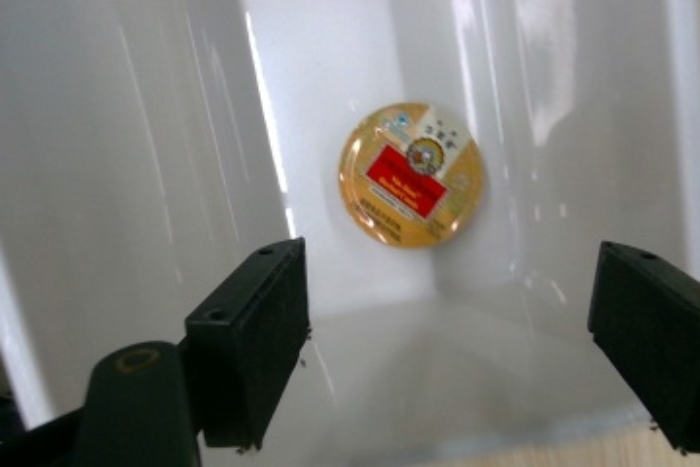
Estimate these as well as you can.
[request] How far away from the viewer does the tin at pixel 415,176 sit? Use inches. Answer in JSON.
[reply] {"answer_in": 8}
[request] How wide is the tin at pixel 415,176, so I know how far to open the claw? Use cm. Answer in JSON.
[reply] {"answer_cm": 7}
